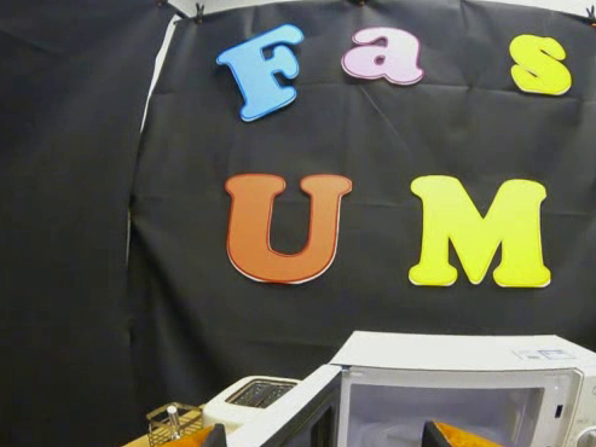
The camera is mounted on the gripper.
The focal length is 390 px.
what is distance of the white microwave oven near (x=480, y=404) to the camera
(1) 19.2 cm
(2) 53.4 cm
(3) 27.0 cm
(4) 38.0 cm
2
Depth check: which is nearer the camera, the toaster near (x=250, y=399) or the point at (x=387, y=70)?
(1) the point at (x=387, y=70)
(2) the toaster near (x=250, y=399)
2
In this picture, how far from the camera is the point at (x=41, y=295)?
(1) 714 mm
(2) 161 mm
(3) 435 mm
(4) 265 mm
1
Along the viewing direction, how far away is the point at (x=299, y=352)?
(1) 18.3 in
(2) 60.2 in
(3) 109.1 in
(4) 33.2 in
4
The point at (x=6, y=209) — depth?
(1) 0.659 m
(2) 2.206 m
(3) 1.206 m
1
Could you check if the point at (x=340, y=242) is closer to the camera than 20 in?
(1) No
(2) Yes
1
